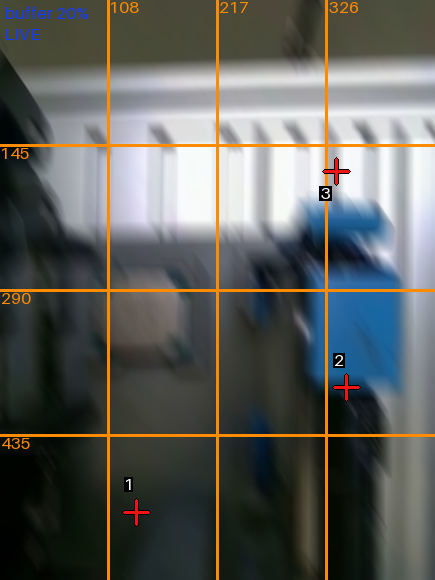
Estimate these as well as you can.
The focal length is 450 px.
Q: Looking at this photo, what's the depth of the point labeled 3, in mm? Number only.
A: 256
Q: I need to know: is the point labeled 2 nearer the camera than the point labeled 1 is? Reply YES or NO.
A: YES
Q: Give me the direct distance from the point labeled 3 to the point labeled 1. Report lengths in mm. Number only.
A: 225
